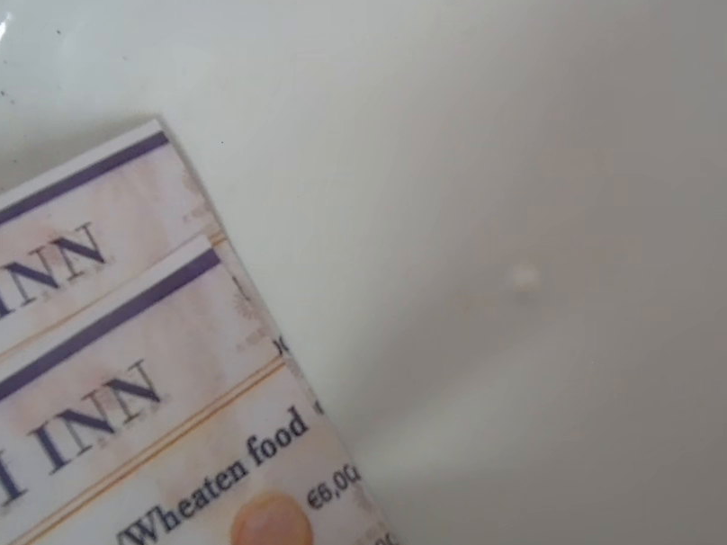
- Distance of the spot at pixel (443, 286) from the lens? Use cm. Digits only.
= 9.5
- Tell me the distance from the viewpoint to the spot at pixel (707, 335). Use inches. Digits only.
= 3.0
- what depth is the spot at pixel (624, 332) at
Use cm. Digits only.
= 8.2
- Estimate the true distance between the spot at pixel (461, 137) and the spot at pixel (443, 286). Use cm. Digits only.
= 2.1
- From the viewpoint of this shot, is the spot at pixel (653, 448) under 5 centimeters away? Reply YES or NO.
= NO
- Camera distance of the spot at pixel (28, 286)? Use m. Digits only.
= 0.101
